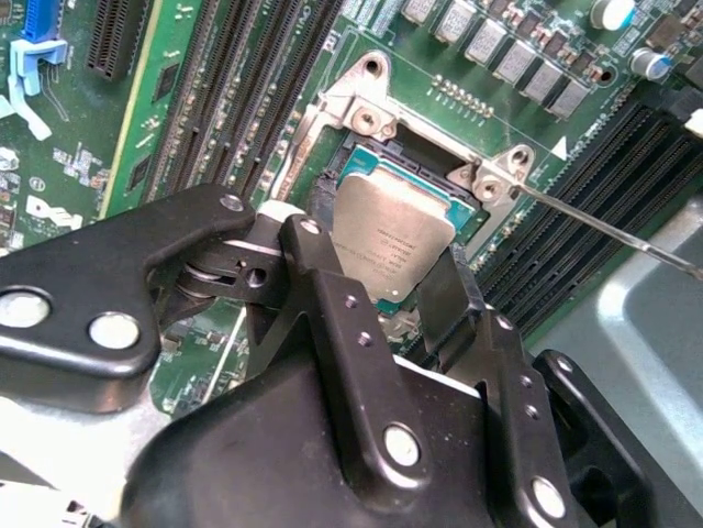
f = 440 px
What distance is the cpu @ [393, 237] from the camera at? Answer: ~146 millimetres.
What distance is the surface at [352, 127] from the camera at? Answer: ~130 millimetres.
What distance is the surface at [621, 142] from the camera at? Answer: ~136 millimetres.
